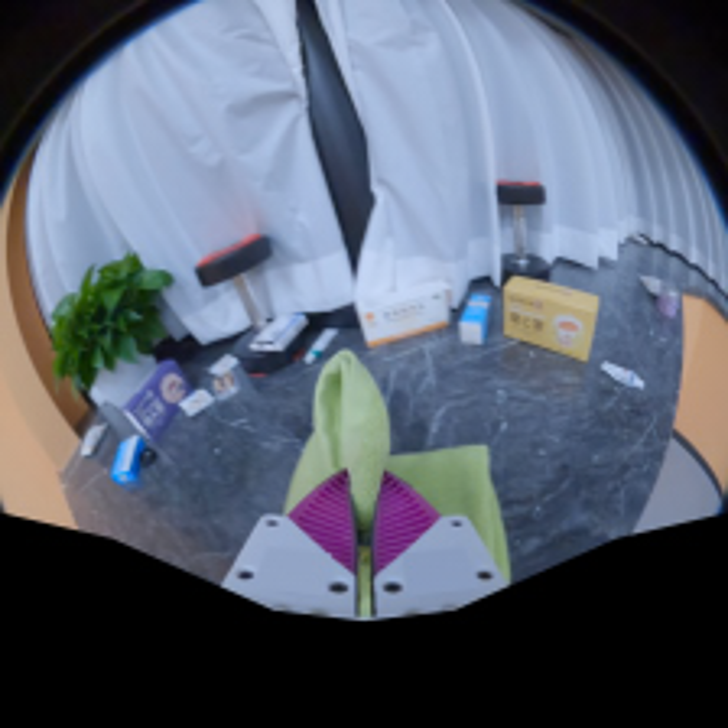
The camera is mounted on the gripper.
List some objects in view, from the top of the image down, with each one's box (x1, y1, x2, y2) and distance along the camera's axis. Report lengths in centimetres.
- yellow box: [504, 276, 598, 361]; 39.7 cm
- white orange box: [358, 283, 452, 348]; 53.0 cm
- blue white box: [458, 292, 491, 344]; 47.0 cm
- blue white box: [250, 312, 309, 351]; 53.4 cm
- white tube: [306, 328, 338, 364]; 62.2 cm
- purple box: [124, 361, 192, 439]; 48.3 cm

